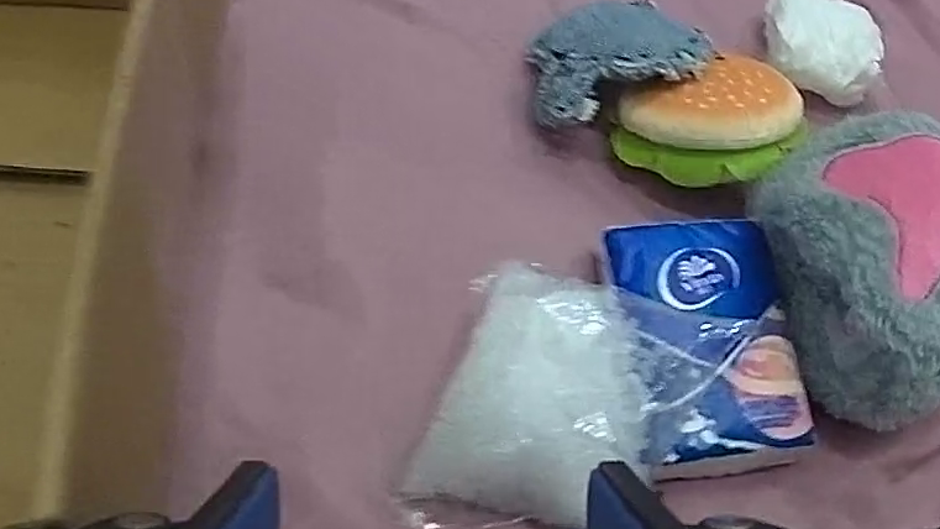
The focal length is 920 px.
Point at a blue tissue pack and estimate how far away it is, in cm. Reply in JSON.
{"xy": [698, 282], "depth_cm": 25.1}
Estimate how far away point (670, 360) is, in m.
0.240
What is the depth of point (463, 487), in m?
0.228
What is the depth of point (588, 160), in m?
0.294
